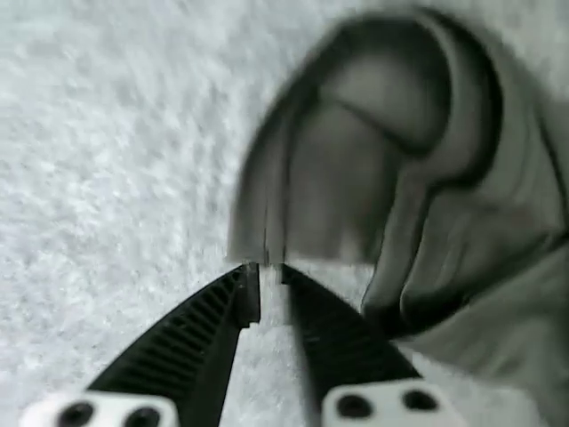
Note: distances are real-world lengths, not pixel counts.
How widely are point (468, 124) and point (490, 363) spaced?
10.0 centimetres

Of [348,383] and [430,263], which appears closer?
[348,383]

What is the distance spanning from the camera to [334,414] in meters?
0.073

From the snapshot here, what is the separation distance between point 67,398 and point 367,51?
11.6cm

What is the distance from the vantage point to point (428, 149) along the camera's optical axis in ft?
0.448

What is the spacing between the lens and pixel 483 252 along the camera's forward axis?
15.0cm

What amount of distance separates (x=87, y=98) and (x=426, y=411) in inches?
5.13

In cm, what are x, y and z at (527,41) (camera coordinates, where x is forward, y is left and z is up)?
(12.6, -7.9, 5.2)

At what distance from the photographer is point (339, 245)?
152mm

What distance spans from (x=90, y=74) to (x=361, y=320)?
112 mm

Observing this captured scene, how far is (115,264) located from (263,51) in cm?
10.0

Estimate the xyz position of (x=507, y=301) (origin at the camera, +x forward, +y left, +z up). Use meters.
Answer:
(0.153, -0.088, -0.035)

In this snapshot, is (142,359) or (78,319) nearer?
(142,359)

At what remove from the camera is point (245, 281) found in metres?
0.124

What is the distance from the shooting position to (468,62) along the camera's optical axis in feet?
0.402

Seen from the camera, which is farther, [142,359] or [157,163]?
[157,163]

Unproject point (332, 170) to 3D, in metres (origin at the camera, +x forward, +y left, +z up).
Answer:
(0.141, -0.020, 0.013)

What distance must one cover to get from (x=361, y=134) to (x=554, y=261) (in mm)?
85

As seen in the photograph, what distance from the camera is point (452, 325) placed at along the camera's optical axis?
0.157 metres

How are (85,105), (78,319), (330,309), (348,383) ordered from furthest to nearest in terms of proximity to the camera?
(78,319), (85,105), (330,309), (348,383)

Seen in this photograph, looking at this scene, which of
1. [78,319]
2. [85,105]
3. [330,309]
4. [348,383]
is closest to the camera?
[348,383]

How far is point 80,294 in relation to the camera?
0.551 feet

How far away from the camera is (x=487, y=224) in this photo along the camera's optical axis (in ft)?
0.477
